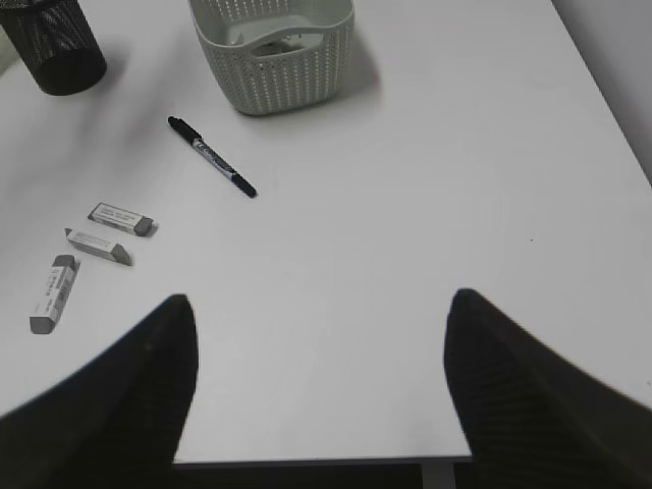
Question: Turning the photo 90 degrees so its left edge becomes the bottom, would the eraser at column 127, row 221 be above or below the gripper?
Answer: below

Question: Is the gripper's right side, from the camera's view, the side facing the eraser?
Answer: no

